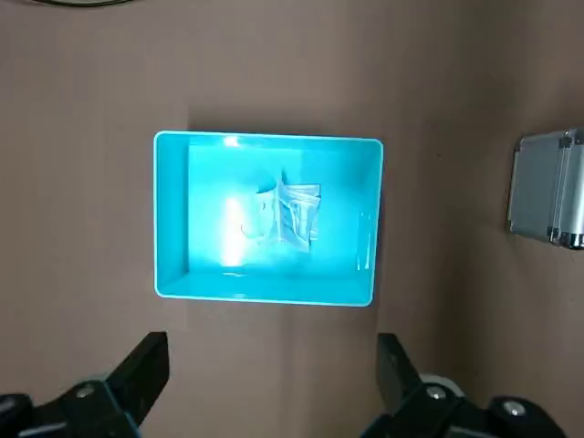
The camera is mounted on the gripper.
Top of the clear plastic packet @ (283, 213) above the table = 3 cm
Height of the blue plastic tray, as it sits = 9 cm
